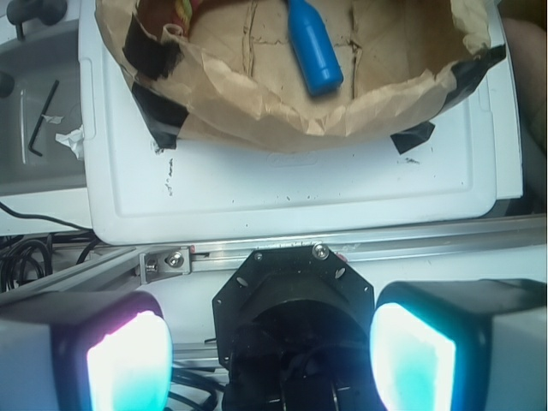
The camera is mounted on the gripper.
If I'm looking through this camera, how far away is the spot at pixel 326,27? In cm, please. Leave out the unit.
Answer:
28.0
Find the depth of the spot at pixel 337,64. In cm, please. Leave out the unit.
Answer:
26.4
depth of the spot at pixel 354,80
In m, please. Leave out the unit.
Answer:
0.273
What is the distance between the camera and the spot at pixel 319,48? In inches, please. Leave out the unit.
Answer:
10.3
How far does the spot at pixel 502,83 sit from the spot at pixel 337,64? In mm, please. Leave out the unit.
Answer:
170
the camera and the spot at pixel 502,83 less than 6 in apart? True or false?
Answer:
false
